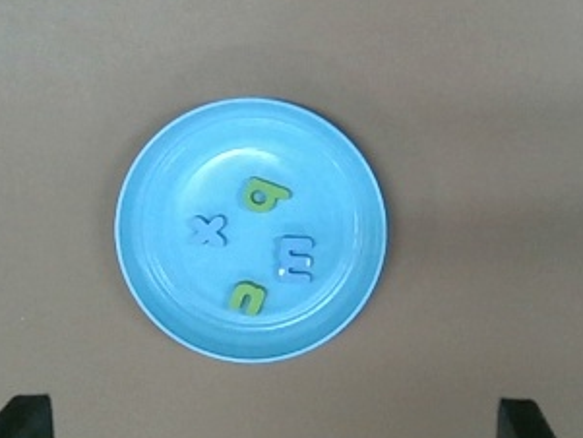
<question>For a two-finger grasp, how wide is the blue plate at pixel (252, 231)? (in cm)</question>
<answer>19.9 cm</answer>
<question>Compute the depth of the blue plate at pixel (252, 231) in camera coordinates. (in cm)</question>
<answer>57.4 cm</answer>
